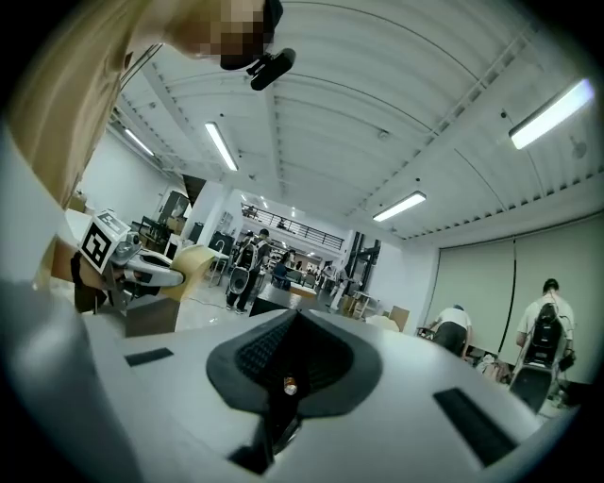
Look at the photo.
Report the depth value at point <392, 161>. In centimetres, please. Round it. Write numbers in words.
One hundred sixty-one centimetres
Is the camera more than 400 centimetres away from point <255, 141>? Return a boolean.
False
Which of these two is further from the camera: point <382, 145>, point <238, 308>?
Point <238, 308>
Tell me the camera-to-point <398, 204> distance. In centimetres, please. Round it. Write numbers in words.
One hundred ninety-two centimetres
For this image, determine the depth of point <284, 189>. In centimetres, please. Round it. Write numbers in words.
Three hundred fifty-one centimetres
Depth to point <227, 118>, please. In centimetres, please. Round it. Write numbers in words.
One hundred sixty-nine centimetres
